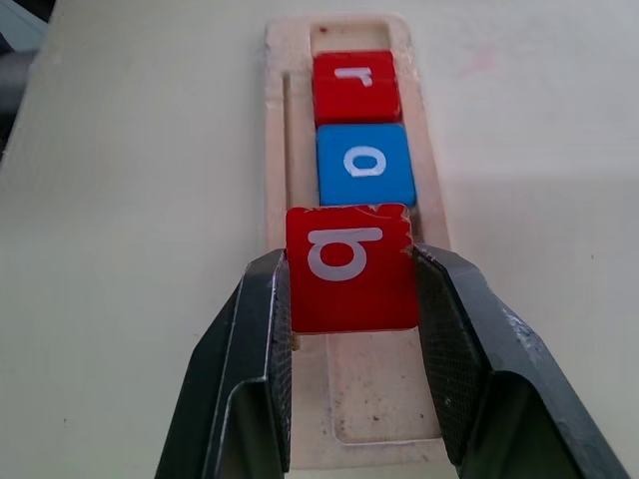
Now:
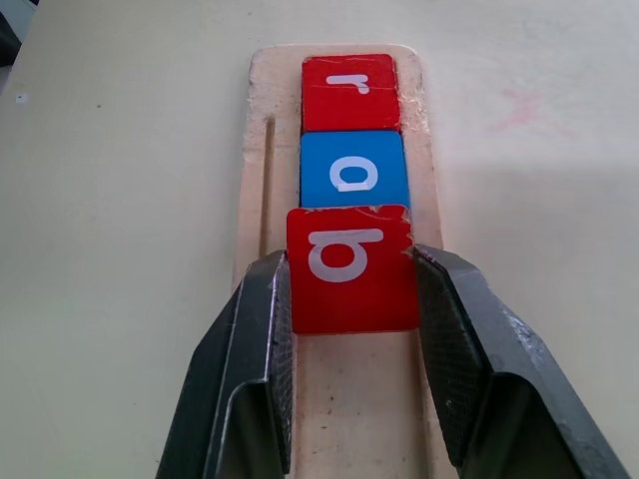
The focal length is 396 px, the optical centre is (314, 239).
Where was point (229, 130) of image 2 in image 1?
[249, 85]
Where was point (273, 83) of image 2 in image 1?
[285, 45]
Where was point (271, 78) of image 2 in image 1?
[283, 42]
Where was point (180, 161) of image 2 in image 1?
[207, 110]
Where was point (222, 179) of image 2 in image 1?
[245, 124]
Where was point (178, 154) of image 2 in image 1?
[205, 105]
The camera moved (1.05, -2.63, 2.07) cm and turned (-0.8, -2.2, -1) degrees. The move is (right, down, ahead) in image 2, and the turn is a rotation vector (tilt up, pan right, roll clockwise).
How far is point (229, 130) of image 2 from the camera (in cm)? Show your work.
Same point in image 1: (249, 85)
Lens distortion: small
Without the rotation = (249, 85) rotated by (0.8, 2.2, 1) degrees = (267, 78)
Disparity in y = 78 - 130 = -52 px
Pixels from centre = 78 - 239 = -161 px
Depth = (focal length * move down - pixels from centre * move ahead) / disparity = (396 * (-2.63) - (-161) * 2.07) / (-52) = (-1041.48 - (-333.27)) / (-52) = -708.21 / (-52) = 13.6 cm
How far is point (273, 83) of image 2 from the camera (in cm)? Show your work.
Same point in image 1: (285, 45)
Lens distortion: small
Without the rotation = (285, 45) rotated by (0.8, 2.2, 1) degrees = (304, 38)
Disparity in y = 38 - 83 = -45 px
Pixels from centre = 38 - 239 = -201 px
Depth = (focal length * move down - pixels from centre * move ahead) / disparity = (396 * (-2.63) - (-201) * 2.07) / (-45) = (-1041.48 - (-416.07)) / (-45) = -625.41 / (-45) = 13.9 cm
